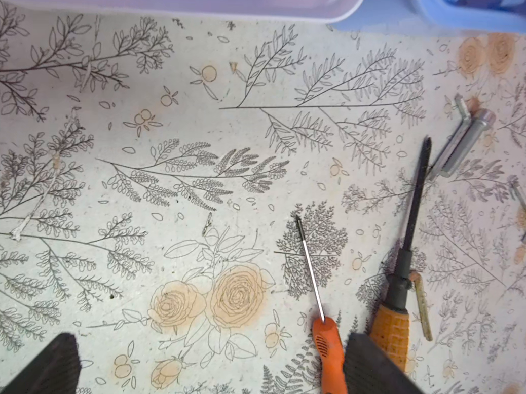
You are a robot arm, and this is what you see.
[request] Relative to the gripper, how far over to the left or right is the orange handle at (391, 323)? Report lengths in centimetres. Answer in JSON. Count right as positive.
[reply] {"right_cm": 13.4}
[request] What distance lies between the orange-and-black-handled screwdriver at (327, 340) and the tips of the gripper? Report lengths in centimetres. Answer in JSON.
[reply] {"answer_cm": 16.8}
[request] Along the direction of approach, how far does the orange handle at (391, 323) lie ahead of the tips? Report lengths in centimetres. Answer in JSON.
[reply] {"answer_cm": 10.9}
